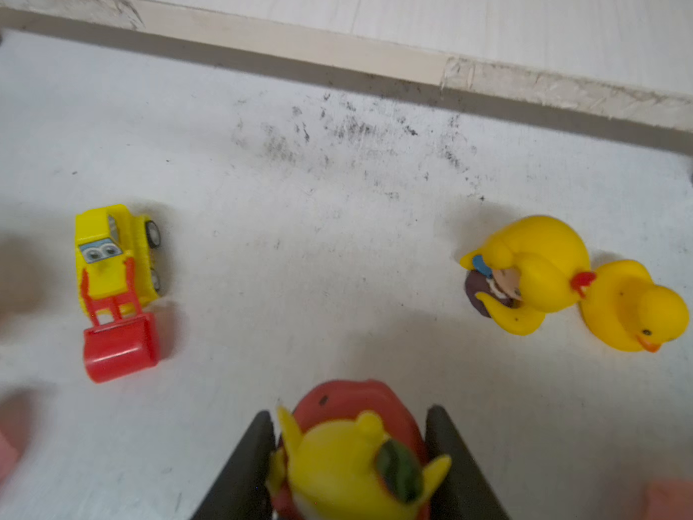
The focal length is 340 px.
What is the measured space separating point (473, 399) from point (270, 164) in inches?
6.09

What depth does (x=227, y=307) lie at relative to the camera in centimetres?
16.3

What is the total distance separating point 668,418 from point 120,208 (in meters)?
0.261

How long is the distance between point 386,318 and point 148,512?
0.120m

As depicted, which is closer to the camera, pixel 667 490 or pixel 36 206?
pixel 667 490

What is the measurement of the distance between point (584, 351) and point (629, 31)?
0.453 ft

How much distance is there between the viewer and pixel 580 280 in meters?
0.121

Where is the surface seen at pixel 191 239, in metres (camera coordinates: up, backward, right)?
(0.011, -0.175, -0.081)

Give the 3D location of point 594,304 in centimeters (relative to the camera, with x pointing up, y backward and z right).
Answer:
(-1.9, -15.9, 11.5)

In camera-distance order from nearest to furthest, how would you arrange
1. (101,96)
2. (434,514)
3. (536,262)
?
(434,514)
(536,262)
(101,96)

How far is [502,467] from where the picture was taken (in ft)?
0.474

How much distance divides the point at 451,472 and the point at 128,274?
0.441 ft

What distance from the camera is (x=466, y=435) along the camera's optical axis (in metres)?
0.148

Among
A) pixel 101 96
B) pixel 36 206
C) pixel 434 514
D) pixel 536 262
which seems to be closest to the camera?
pixel 434 514

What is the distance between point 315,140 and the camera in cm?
20.1

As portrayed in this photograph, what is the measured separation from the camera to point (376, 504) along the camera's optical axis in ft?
0.218

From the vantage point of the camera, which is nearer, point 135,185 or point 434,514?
point 434,514

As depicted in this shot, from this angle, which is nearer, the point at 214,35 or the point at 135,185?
the point at 214,35

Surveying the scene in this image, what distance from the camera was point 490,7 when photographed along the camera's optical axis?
0.492 ft

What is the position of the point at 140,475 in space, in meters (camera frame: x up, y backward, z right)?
(-0.080, -0.138, -0.083)

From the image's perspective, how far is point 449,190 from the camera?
0.191 metres

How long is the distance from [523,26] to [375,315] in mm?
140

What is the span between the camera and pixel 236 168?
191mm
